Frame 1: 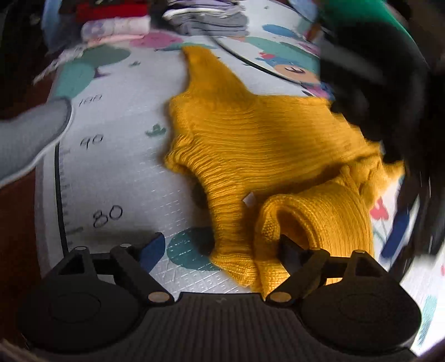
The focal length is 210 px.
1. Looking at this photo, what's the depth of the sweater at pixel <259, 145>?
Approximately 22.0 cm.
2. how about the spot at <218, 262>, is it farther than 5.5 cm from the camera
Yes.
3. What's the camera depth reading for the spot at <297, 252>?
Approximately 10.1 cm.
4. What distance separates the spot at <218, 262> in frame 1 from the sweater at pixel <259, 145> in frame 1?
Approximately 13.5 cm.
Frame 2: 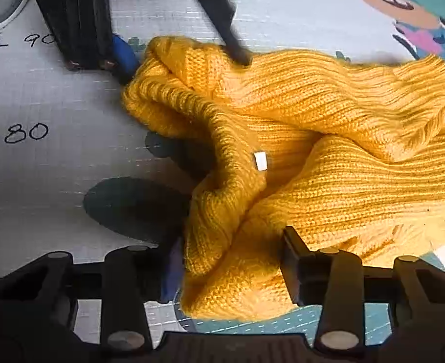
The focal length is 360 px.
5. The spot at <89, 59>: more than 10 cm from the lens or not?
Yes.
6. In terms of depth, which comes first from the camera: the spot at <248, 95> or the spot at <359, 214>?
The spot at <359, 214>.
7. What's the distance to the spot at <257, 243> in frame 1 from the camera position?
Approximately 14.2 cm.
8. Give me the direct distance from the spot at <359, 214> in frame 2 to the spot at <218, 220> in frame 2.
Approximately 6.7 cm.
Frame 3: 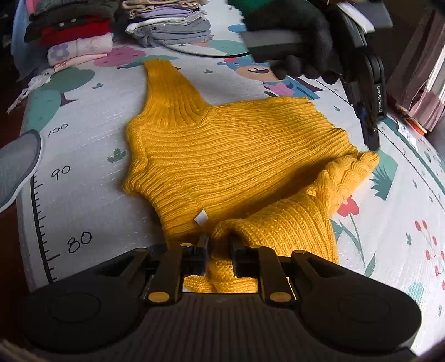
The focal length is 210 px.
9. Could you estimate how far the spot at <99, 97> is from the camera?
Approximately 28.7 cm.
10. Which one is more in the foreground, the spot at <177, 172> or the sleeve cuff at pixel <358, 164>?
The spot at <177, 172>.
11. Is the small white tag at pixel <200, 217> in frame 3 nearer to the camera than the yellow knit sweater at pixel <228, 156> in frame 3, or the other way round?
The small white tag.
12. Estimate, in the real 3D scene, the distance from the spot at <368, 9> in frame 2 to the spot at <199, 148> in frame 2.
Approximately 36.6 cm.
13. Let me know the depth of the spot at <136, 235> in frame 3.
Approximately 17.3 cm.
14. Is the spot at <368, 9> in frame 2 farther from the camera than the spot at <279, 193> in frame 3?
Yes.
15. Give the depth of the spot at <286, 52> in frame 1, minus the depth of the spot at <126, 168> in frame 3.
38.5 cm.
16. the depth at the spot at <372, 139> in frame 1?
Approximately 14.9 cm.
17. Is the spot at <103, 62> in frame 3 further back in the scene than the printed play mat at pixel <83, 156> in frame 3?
Yes.
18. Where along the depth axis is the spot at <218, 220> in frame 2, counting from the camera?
Approximately 14.0 cm.
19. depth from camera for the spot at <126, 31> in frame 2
Approximately 27.9 cm.
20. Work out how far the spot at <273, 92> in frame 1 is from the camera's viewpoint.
Approximately 37.3 cm.
